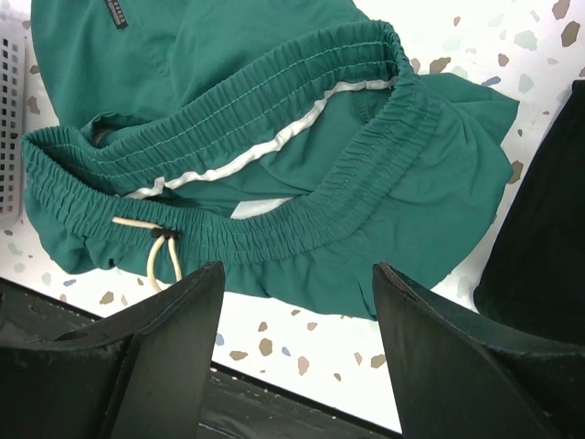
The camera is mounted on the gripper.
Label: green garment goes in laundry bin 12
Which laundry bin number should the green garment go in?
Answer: The green garment should go in laundry bin 12.
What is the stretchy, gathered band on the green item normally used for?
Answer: Holding clothing up at the waist
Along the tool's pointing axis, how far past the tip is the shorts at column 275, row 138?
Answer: 137 millimetres forward.
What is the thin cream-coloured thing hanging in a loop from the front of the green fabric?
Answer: A drawstring
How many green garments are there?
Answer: One
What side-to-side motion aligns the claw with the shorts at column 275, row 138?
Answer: 17 millimetres left.
